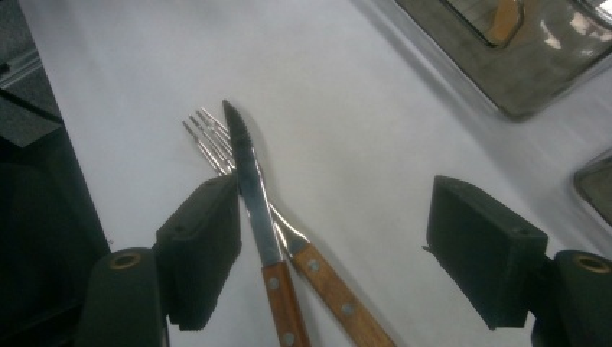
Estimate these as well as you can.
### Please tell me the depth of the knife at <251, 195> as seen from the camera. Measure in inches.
The depth is 7.1 inches.

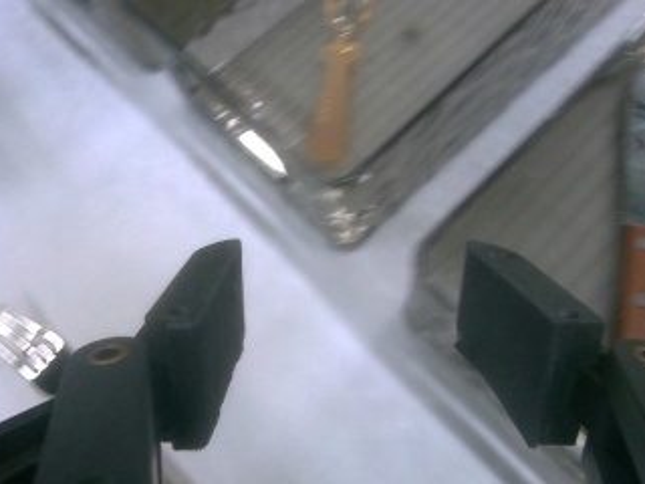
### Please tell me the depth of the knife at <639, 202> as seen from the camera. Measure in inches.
The depth is 8.5 inches.

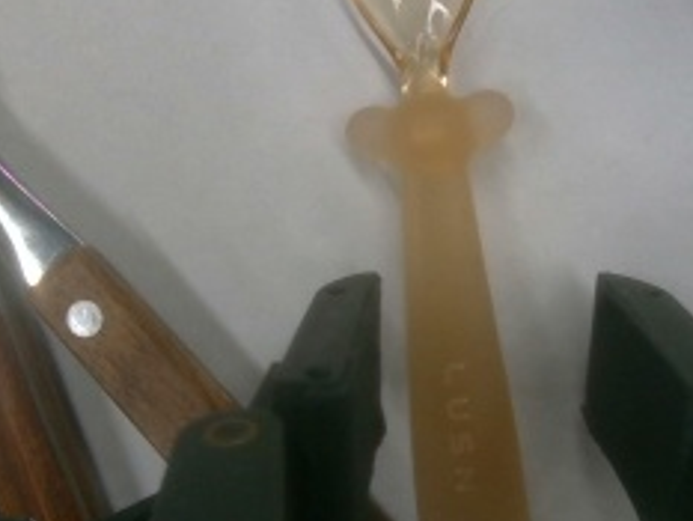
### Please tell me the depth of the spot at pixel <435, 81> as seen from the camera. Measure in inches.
The depth is 4.4 inches.

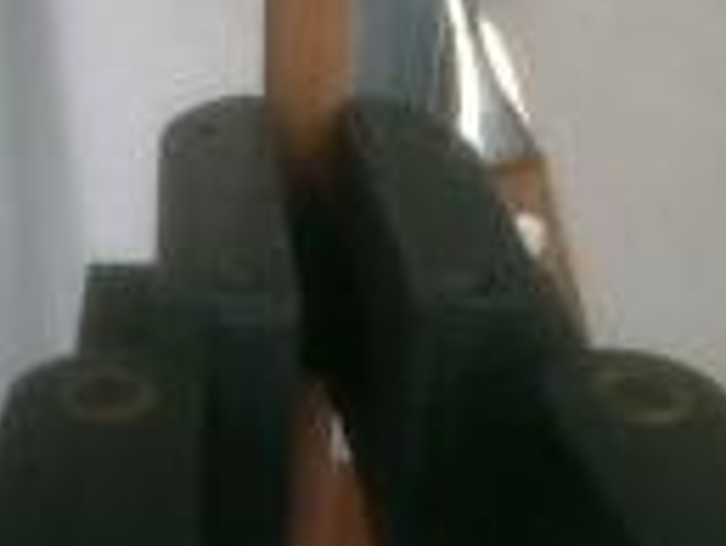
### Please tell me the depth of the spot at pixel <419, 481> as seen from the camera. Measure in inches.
The depth is 3.0 inches.

